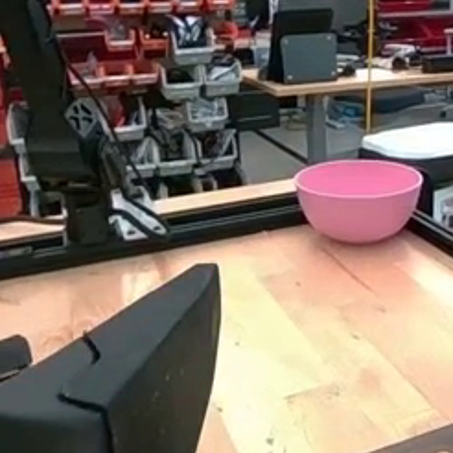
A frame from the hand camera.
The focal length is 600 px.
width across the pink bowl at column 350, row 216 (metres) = 0.133
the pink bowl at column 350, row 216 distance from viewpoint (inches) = 26.0
